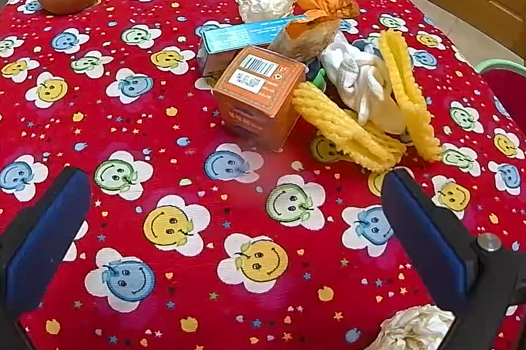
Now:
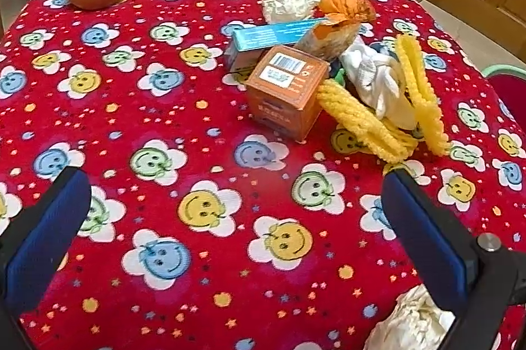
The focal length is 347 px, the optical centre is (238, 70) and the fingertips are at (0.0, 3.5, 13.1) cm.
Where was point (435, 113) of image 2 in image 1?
[424, 116]
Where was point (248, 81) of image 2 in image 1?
[217, 86]
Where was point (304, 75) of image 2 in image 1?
[276, 78]
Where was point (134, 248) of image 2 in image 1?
[97, 268]
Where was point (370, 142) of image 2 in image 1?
[351, 151]
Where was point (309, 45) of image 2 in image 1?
[282, 45]
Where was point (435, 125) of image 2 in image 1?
[423, 129]
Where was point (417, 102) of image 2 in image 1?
[404, 105]
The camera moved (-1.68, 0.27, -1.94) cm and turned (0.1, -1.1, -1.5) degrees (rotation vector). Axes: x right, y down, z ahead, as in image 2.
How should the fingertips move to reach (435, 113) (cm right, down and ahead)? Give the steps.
In image 1: (424, 116)
Lens distortion: too large to triangulate
Depth by eye: about 20.4 cm
Right of the camera: about 13.2 cm
Down from the camera: about 2.9 cm
From the fingertips = (right, down, depth) - fingertips = (13.2, 2.9, 20.4) - (0.0, 3.5, 13.1) = (13.2, -0.6, 7.3) cm
Would closing now pinch that exact spot? no
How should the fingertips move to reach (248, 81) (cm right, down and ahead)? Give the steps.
In image 1: (217, 86)
Lens distortion: small
With the camera's turn undone = (217, 86) rotated by (-0.1, 1.1, 1.5) degrees = (223, 86)
Disparity in x = 223 - 248 = -25 px
Pixels from centre = 223 - 238 = -15 px
Depth = (focal length * move right - pixels from centre * move ahead) / disparity = (347 * (-1.68) - (-15) * (-1.94)) / (-25) = (-582.96 - 29.1) / (-25) = -612.06 / (-25) = 24.5 cm
Right of the camera = (x - centre x) * depth / focal length = (248 - 238) * 24.5 / 347 = 0.7 cm
Down from the camera = (y - centre y) * depth / focal length = (81 - 70) * 24.5 / 347 = 0.8 cm
From the fingertips = (right, down, depth) - fingertips = (0.7, 0.8, 24.5) - (0.0, 3.5, 13.1) = (0.7, -2.7, 11.4) cm
Would closing now pinch that exact spot? no
